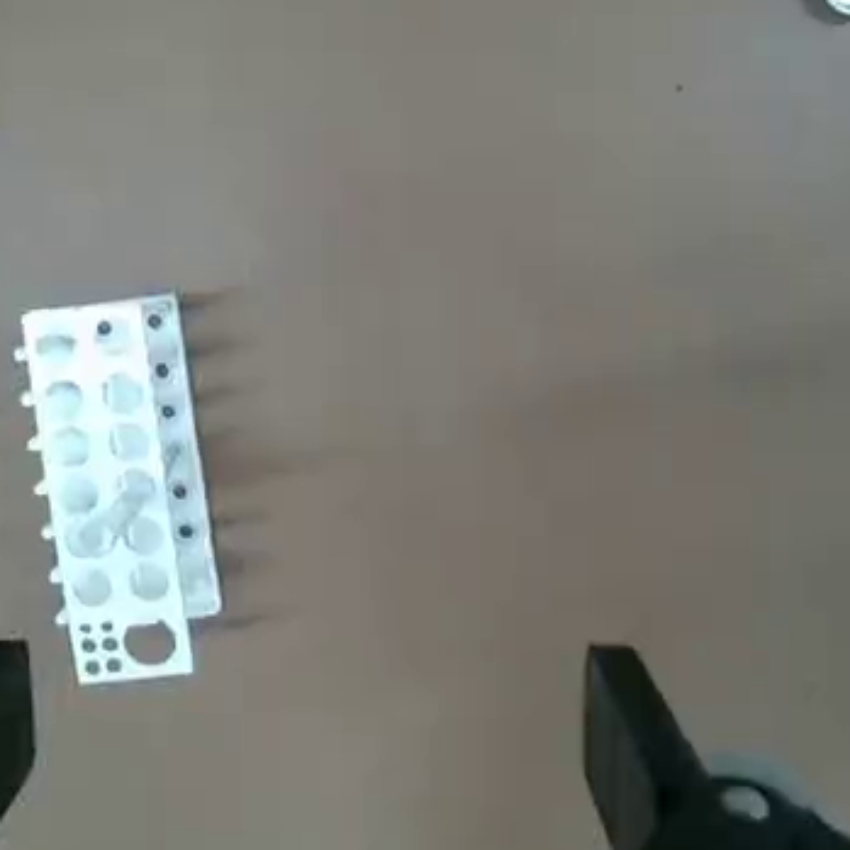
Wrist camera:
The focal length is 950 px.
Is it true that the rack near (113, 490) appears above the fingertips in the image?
Yes.
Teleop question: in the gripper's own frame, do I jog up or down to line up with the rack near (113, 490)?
Shift down.
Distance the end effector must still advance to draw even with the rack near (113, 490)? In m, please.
0.383 meters or so.
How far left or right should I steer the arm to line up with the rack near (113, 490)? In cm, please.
14.4 centimeters left or so.
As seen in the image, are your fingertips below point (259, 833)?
No.
